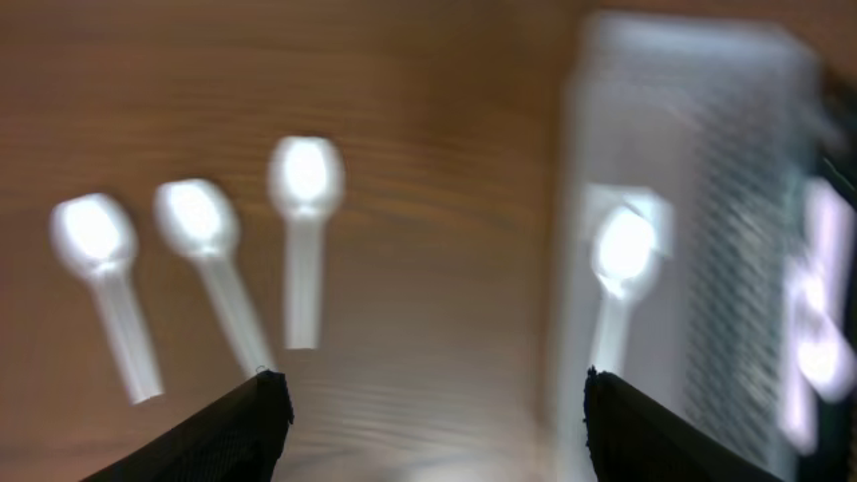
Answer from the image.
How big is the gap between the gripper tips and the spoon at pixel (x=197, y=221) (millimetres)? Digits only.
323
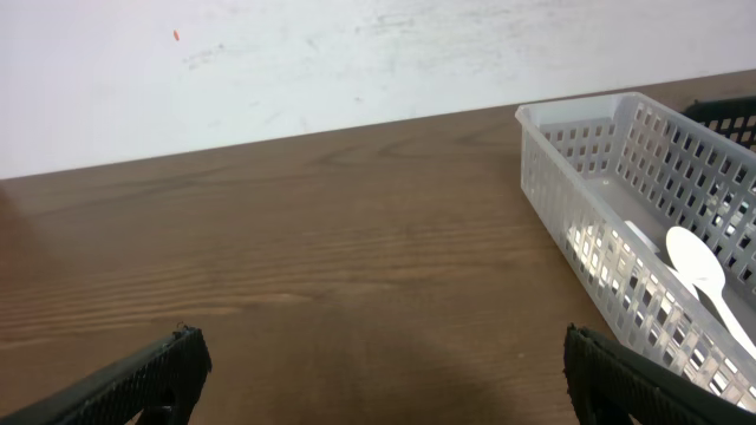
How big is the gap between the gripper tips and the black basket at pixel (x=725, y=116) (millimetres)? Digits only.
430
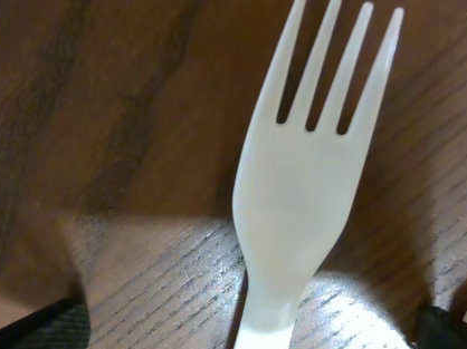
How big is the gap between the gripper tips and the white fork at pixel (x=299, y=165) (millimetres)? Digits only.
47
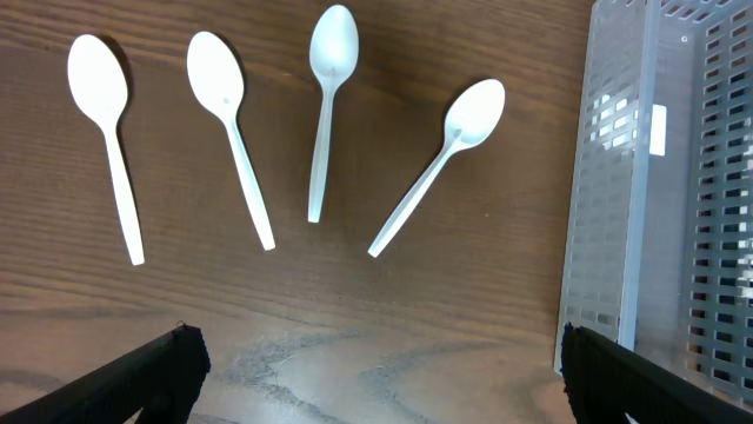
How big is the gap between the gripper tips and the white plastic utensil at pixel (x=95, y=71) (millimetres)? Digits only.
310
